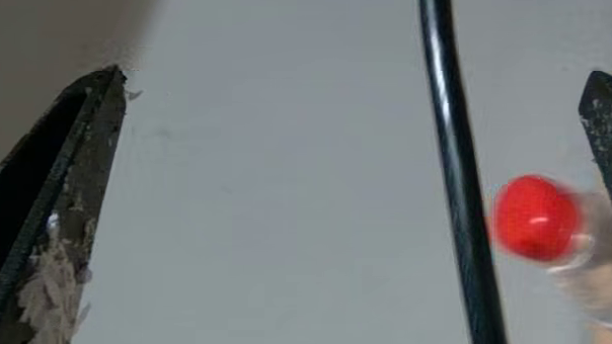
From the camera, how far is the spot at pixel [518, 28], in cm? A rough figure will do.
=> About 48 cm from the camera.
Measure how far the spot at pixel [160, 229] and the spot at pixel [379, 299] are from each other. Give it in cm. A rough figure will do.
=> That's roughly 14 cm.
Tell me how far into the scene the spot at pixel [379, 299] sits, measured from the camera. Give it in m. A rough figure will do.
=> I'd say 0.41 m.
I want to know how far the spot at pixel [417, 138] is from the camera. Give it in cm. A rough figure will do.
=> It's about 44 cm away.
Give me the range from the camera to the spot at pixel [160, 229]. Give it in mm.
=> It's 374 mm away.
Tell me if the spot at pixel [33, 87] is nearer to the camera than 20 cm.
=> No.
